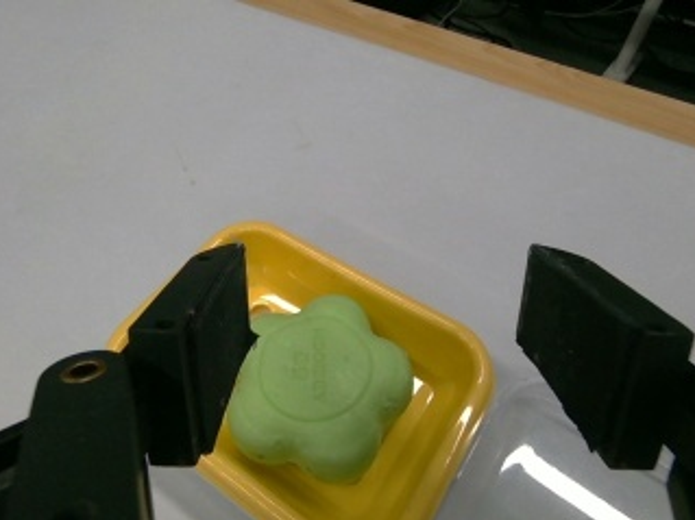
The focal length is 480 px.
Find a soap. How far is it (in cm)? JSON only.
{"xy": [319, 386], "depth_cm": 15.3}
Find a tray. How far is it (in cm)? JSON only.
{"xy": [460, 368], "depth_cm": 17.5}
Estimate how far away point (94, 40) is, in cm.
36.7
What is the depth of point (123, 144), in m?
0.296
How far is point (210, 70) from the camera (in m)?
0.339
